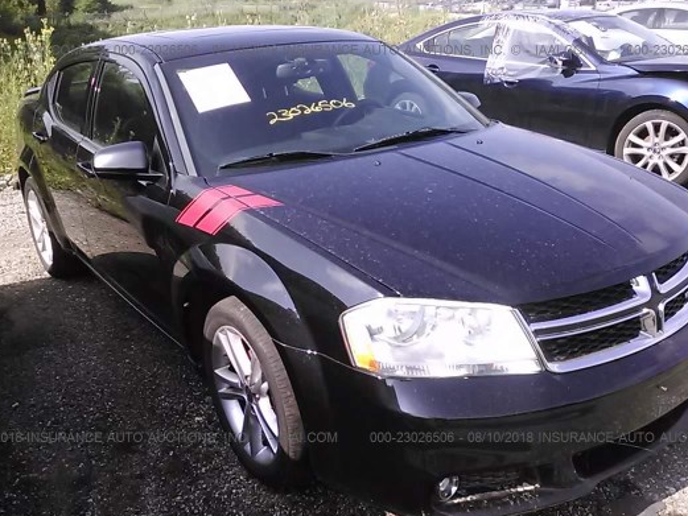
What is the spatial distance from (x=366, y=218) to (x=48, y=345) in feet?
7.92

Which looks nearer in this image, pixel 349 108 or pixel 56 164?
pixel 349 108

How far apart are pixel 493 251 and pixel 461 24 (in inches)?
230

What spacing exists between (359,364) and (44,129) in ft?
10.7

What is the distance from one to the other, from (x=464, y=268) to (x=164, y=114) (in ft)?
5.30

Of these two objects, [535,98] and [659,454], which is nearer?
[659,454]

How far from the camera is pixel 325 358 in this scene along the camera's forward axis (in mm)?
2100

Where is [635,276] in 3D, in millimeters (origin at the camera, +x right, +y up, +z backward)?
(919, -58, -2150)

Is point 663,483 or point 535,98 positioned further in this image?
point 535,98

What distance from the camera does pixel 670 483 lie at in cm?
248

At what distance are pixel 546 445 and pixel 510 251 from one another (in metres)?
0.60

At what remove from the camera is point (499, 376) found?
1.94 metres

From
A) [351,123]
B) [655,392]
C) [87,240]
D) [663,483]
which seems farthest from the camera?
[87,240]

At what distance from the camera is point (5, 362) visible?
3.77 m

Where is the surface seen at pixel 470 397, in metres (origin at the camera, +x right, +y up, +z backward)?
(0.36, -0.39, -1.91)

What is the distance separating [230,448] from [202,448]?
0.13 m

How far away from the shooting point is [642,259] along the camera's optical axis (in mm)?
2205

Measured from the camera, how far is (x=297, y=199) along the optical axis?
8.26 ft

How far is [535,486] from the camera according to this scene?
80.0 inches

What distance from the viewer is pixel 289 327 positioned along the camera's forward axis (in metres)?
2.22

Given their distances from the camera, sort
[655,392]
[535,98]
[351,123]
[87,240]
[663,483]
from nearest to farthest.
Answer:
1. [655,392]
2. [663,483]
3. [351,123]
4. [87,240]
5. [535,98]

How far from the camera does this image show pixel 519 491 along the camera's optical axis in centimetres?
203

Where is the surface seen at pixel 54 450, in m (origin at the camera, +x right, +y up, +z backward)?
(-1.25, -0.83, -2.98)
